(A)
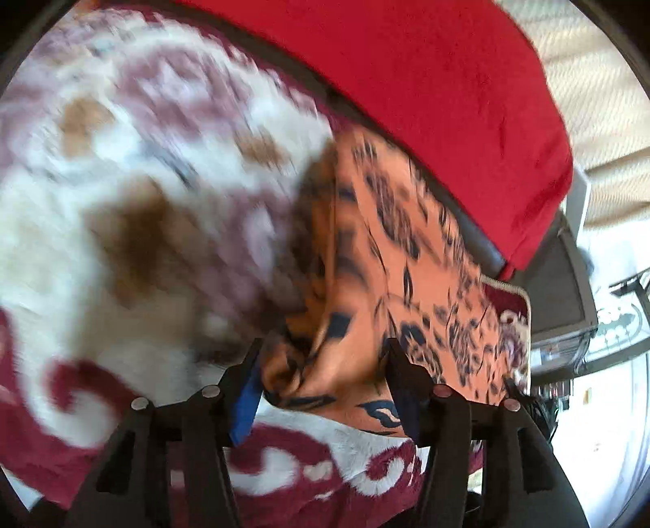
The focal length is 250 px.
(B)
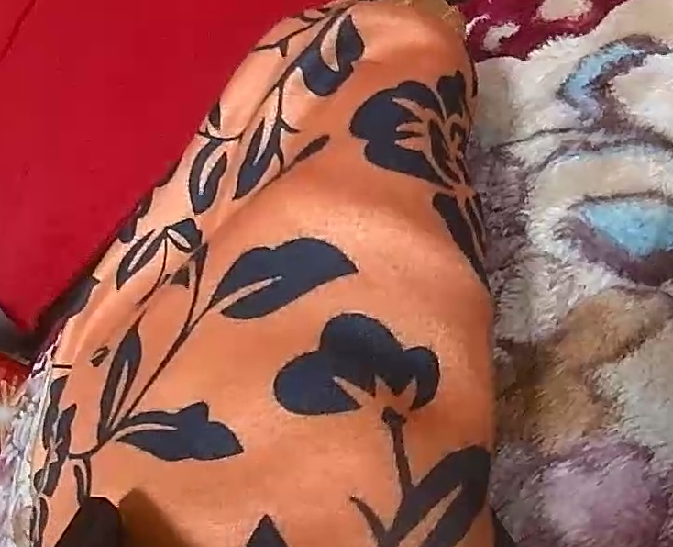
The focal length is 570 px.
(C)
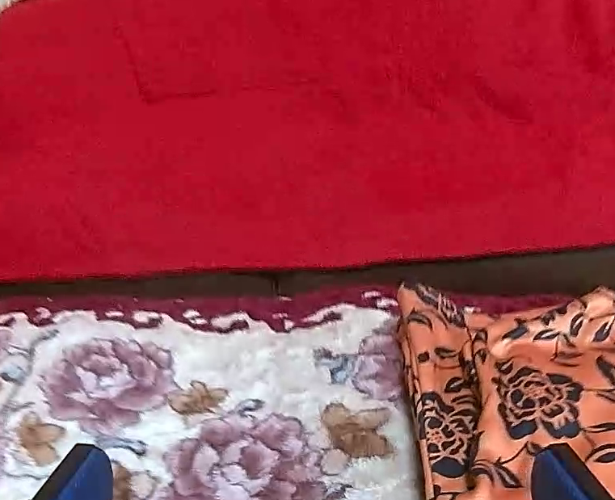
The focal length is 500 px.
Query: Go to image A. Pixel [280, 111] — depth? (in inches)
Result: 8.2 in
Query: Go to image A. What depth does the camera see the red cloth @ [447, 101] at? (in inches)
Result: 14.2 in
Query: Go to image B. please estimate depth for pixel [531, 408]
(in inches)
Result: 4.8 in
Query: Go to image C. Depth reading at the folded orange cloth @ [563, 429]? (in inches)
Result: 11.3 in
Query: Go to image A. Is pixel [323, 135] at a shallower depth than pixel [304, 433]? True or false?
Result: false
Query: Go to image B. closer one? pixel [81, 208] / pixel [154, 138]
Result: pixel [154, 138]
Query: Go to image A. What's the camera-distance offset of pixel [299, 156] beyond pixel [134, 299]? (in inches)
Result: 4.4 in
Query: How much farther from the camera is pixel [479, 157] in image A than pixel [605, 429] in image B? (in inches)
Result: 13.2 in
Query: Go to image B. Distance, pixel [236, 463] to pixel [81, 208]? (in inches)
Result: 22.5 in
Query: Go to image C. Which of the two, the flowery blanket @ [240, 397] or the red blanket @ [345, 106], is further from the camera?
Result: the red blanket
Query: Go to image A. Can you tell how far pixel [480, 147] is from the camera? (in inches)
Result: 16.8 in
